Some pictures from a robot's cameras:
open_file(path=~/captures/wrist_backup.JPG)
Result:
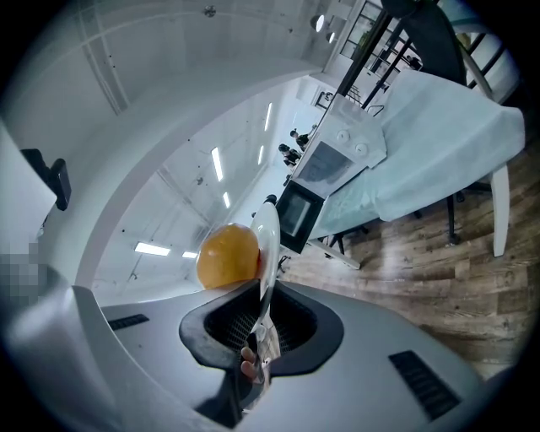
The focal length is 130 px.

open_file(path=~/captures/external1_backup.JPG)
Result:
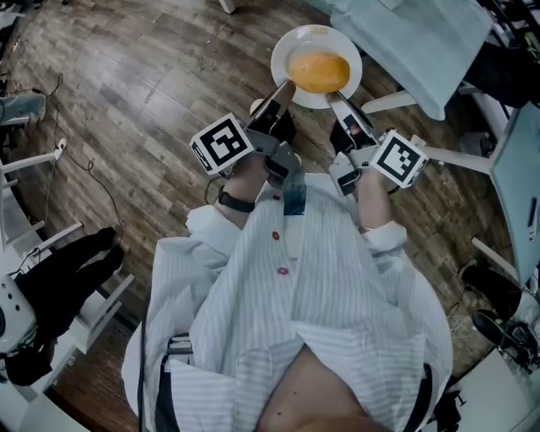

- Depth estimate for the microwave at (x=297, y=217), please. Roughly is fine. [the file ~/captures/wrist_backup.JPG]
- It's roughly 68 cm from the lens.
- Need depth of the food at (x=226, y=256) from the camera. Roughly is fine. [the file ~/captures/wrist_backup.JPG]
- Its depth is about 11 cm.
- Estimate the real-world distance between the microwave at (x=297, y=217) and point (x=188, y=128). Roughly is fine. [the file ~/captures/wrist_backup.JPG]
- approx 138 cm
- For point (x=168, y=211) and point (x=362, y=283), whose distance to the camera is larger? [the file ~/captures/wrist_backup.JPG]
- The more distant is point (x=168, y=211).
